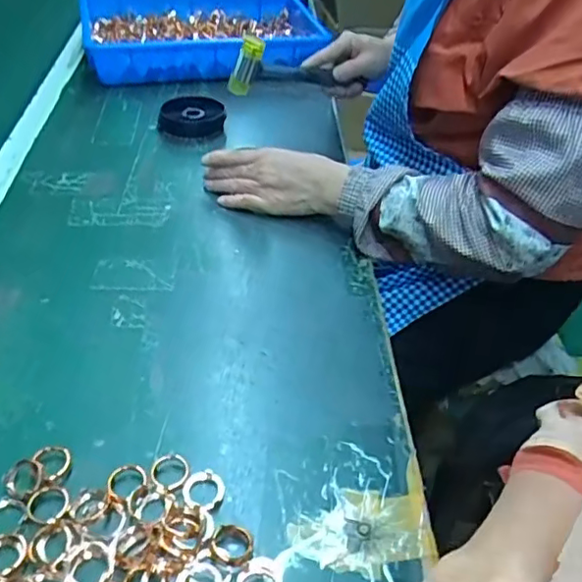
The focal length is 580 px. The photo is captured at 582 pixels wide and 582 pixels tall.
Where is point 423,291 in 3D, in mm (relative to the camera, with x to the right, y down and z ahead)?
(154, 1, 673)

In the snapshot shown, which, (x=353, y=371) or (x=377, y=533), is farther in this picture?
(x=353, y=371)

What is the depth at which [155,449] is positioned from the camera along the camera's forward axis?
0.429 meters

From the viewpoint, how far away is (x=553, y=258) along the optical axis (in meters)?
0.530

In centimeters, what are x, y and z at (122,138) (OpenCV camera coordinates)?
(-22.0, -19.8, 77.7)

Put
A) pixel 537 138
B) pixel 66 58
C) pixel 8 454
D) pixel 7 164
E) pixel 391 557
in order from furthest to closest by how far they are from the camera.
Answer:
pixel 66 58 > pixel 7 164 > pixel 537 138 > pixel 8 454 > pixel 391 557

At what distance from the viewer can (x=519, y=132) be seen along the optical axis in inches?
19.65

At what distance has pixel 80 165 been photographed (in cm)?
71.2

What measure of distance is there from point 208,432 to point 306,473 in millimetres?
83

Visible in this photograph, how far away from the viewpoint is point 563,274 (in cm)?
66.3

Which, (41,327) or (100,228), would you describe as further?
(100,228)

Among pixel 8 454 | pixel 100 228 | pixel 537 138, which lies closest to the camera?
pixel 8 454

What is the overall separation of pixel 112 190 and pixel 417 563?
0.506 m

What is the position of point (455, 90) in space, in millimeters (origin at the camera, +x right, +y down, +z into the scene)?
(159, -192, 565)

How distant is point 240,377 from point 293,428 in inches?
2.66

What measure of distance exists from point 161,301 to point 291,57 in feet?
1.734

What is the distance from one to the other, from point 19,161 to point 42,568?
508 millimetres

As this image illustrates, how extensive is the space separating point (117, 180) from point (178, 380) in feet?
1.026

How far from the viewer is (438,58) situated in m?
0.585

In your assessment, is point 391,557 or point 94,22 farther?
point 94,22

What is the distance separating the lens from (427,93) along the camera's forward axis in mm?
595

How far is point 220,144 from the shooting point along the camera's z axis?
76.9 centimetres

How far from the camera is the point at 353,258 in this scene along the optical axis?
1.987ft
